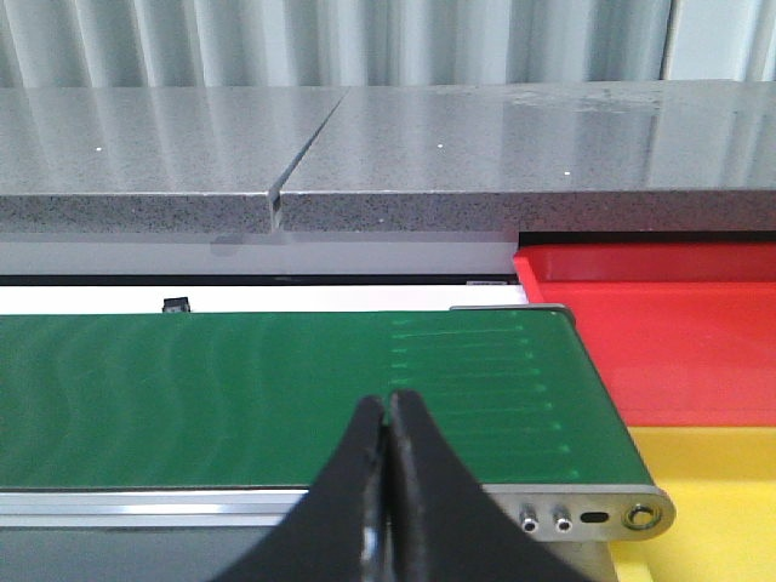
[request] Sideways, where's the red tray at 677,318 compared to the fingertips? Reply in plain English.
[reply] Just about 23.6 cm right.
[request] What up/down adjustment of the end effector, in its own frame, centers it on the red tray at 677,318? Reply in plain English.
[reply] It's 13.5 cm down.
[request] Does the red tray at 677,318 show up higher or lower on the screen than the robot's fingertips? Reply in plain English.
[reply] The red tray at 677,318 is higher in the picture.
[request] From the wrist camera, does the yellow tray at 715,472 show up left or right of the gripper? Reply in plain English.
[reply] Right, as far as I can tell.
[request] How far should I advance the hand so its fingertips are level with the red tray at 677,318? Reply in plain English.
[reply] 35.6 cm.
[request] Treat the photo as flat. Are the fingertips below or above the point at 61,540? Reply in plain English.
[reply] In the photo, the fingertips are above the point at 61,540.
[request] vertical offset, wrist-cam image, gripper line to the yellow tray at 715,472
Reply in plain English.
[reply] Estimate: 14.7 cm down.
